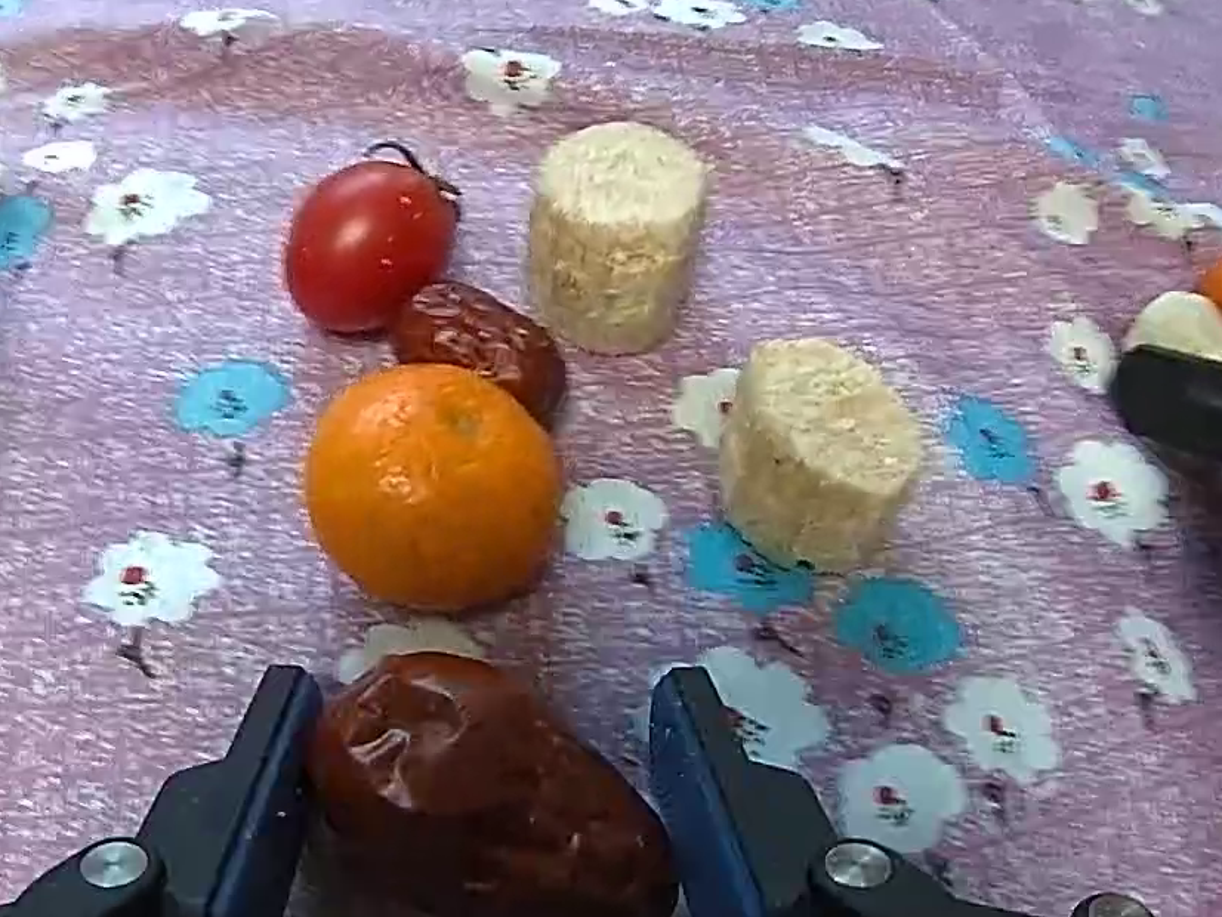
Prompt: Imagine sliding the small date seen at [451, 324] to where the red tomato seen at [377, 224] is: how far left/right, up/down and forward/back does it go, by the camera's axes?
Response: Left: 1.3 cm, then up: 1.9 cm, then forward: 0.5 cm

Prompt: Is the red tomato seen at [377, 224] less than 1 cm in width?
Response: No

